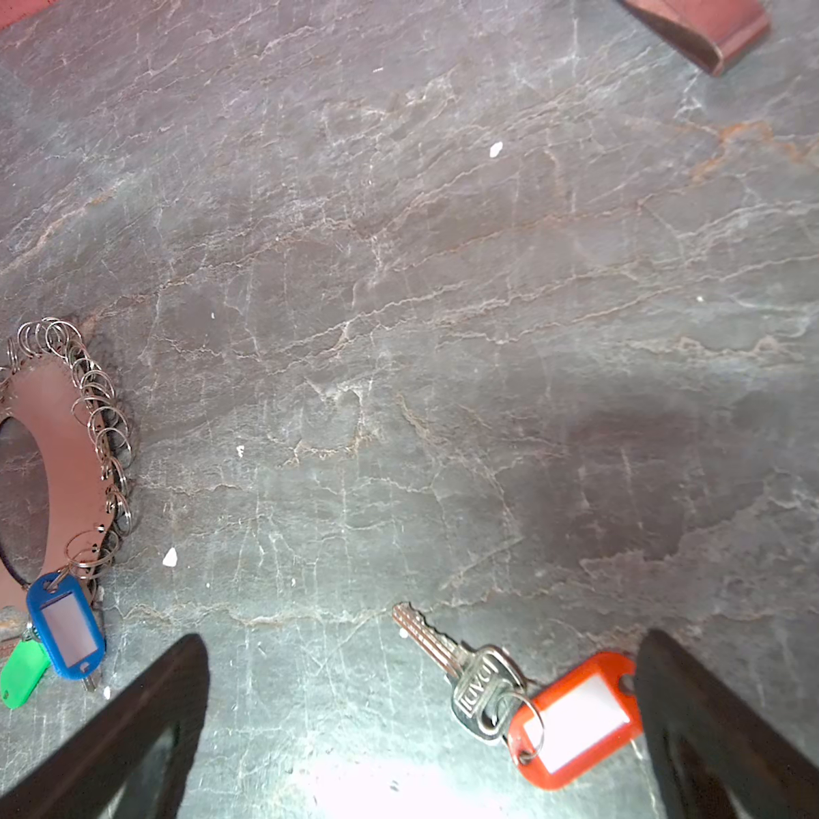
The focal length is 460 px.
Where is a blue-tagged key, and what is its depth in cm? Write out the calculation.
Position in the image: (71, 638)
Edge pixels: (43, 575), (87, 676)
Apparent span = sqrt((87 - 43)**2 + (676 - 575)**2) = 110 px
True span ~ 4.9 cm
Depth = focal length * true span / apparent span = 460 * 4.9 / 110 = 20.5 cm
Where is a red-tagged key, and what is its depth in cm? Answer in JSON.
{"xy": [585, 706], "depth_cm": 14.5}
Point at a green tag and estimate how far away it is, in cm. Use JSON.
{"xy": [25, 667], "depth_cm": 23.3}
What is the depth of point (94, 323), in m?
0.299
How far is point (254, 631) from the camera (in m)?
0.197
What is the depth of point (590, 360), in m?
0.175
